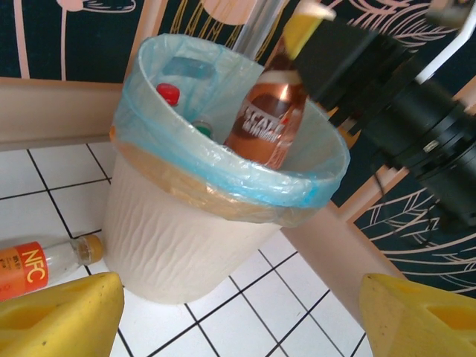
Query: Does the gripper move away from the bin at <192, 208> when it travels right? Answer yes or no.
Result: Yes
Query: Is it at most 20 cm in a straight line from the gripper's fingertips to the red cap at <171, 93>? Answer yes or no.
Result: No
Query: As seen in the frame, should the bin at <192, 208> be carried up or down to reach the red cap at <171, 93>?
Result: up
